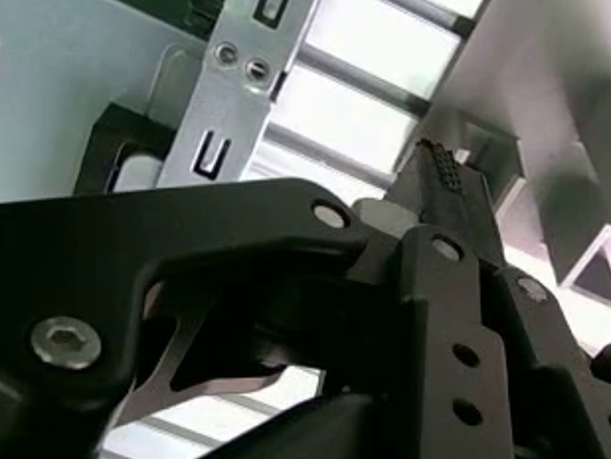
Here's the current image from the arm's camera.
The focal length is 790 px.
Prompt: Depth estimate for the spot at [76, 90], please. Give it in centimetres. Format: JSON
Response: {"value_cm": 18.3}

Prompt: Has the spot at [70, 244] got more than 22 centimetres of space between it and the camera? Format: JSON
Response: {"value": false}

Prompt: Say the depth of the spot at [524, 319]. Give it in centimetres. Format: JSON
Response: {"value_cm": 11.7}

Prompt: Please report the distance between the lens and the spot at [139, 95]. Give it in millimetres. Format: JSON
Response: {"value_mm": 182}

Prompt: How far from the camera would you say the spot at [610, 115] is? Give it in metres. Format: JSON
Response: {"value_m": 0.315}

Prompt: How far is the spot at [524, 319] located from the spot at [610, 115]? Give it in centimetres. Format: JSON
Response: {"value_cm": 22.6}

